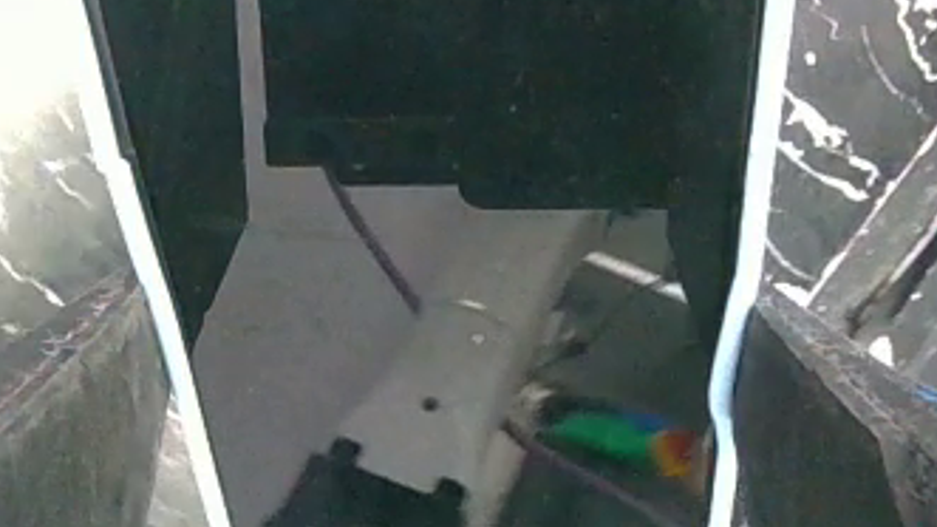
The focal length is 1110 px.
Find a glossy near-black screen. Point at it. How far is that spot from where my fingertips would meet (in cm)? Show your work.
Where the fingertips would meet: pixel (452, 303), depth ≈ 14.9 cm
Glossy near-black screen: pixel (431, 18), depth ≈ 11.3 cm
Forward = object depth - fingertip depth = 11.3 - 14.9 = -3.6 cm
Right of the fingertips ≈ -0.2 cm
Down from the fingertips ≈ -3.3 cm
Total distance = √(forward² + right² + down²) = √((-3.6)² + (-0.2)² + (-3.3)²) = 4.9 cm
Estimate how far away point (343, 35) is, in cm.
11.4
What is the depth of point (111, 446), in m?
0.116
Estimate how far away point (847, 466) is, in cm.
10.0
